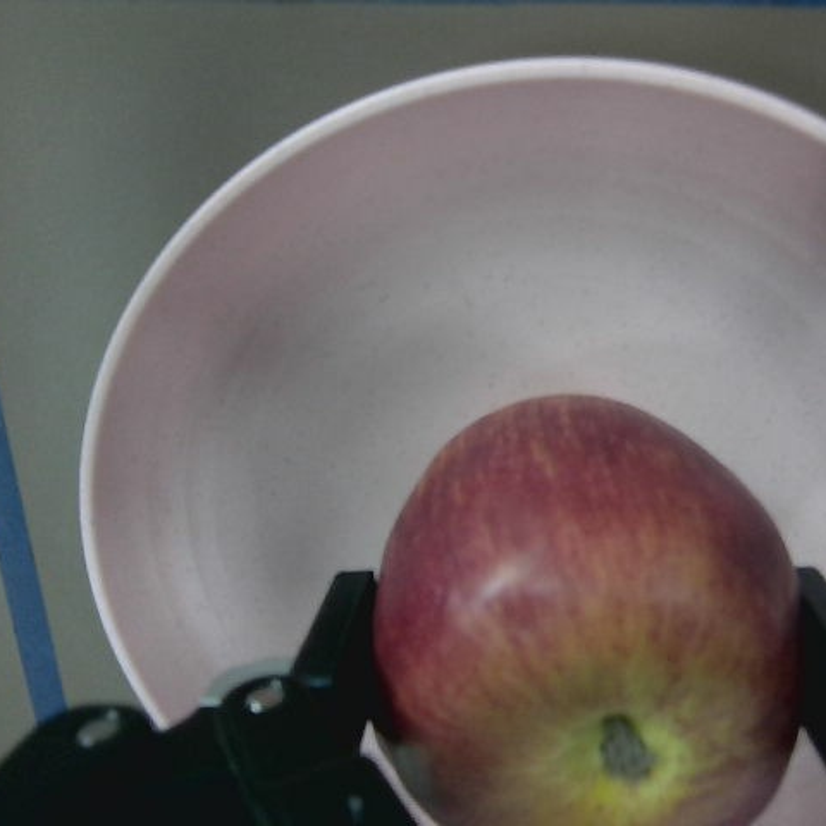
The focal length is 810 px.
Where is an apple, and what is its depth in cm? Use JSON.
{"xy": [584, 623], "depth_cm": 10.7}
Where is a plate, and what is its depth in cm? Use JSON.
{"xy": [661, 240], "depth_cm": 15.7}
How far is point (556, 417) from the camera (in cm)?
13.6
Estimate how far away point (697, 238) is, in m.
0.156
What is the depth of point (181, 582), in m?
0.180
